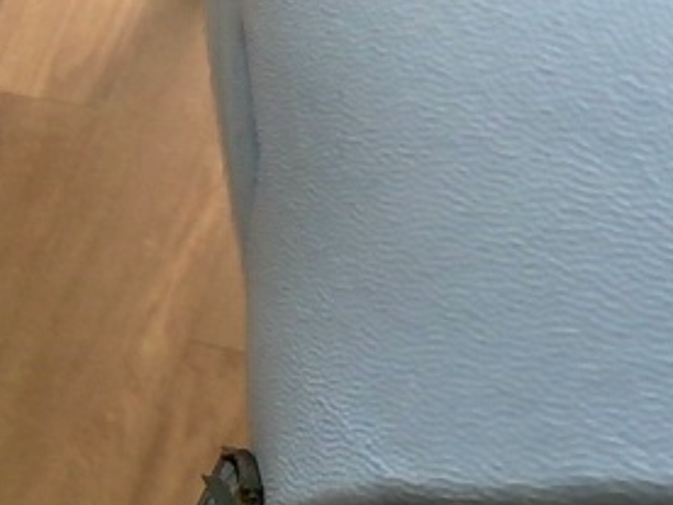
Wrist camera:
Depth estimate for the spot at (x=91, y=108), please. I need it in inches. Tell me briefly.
Approximately 25.3 inches.
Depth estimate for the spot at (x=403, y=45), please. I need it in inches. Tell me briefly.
Approximately 3.3 inches.
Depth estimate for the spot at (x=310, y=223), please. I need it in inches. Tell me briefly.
Approximately 3.4 inches.
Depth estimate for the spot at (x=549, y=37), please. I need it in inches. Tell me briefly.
Approximately 3.1 inches.
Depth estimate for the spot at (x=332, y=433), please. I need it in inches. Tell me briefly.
Approximately 3.1 inches.
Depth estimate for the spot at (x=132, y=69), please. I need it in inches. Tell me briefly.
Approximately 25.6 inches.
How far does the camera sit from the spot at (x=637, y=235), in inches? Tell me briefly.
The depth is 2.9 inches.
